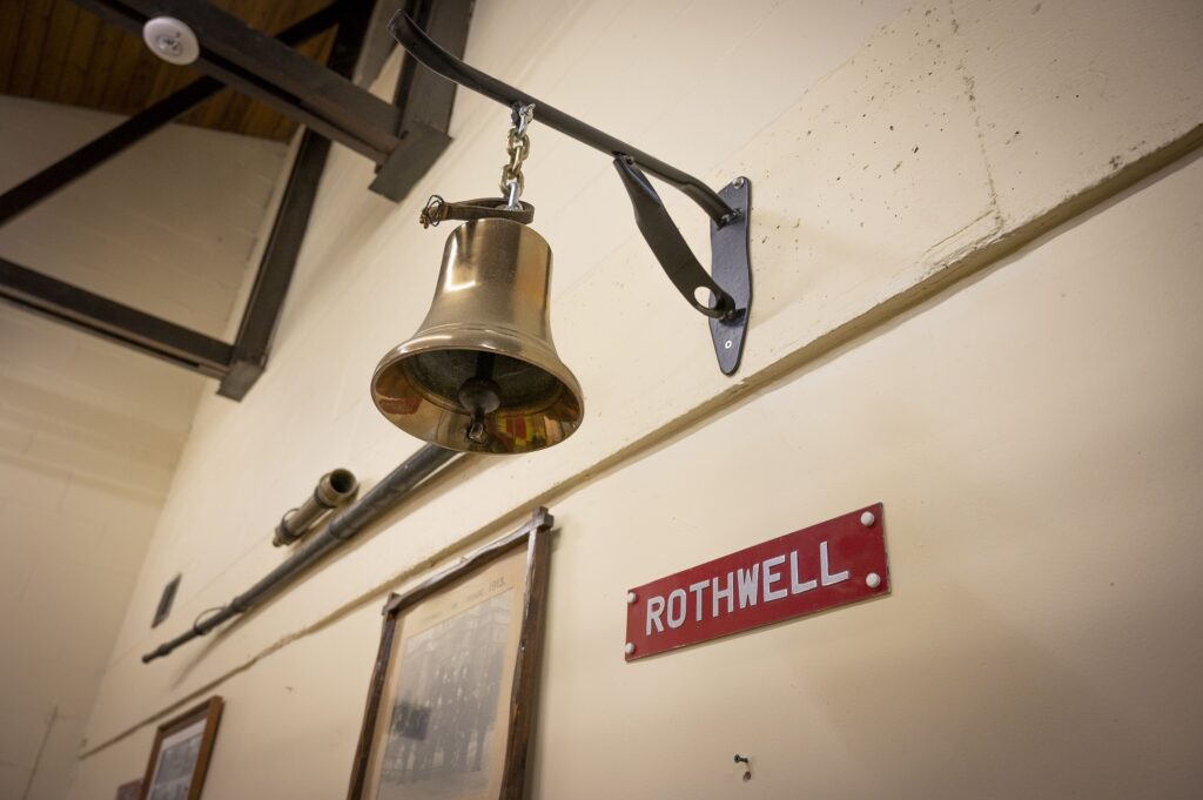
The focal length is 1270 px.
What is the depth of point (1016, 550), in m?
1.200
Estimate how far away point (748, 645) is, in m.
1.380
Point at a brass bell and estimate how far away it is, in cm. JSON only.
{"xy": [485, 351], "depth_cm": 144.5}
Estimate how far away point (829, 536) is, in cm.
134.4
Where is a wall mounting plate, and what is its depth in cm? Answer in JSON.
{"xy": [732, 273], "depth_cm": 160.5}
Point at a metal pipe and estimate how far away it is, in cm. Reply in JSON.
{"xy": [324, 538], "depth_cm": 239.7}
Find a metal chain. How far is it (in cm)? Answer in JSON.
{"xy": [516, 154], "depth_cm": 158.2}
